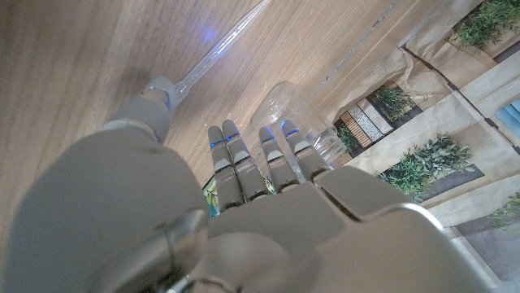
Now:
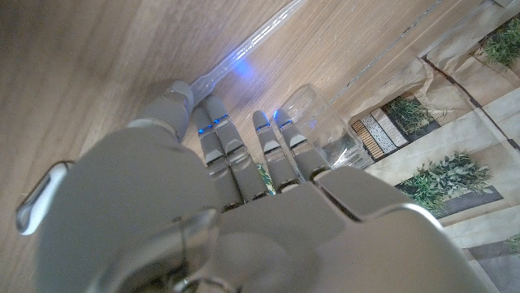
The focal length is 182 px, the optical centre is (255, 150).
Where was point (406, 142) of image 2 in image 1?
[392, 128]
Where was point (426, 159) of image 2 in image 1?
[412, 144]
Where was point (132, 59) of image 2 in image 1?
[112, 75]
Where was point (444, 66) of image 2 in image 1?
[423, 53]
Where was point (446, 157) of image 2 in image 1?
[430, 140]
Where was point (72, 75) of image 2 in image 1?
[64, 91]
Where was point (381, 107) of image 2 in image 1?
[366, 97]
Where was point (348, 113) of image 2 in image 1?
[335, 105]
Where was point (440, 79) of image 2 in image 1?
[420, 66]
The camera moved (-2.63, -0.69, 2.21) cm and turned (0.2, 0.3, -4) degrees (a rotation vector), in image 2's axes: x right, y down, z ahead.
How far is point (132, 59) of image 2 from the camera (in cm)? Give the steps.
Same point in image 1: (112, 75)
Lens distortion: small, but non-square pixels can throw off triangulation
Estimated depth ≈ 10.4 cm
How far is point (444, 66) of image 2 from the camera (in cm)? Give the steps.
Same point in image 1: (423, 53)
Lens distortion: small, but non-square pixels can throw off triangulation
Estimated depth ≈ 47.2 cm
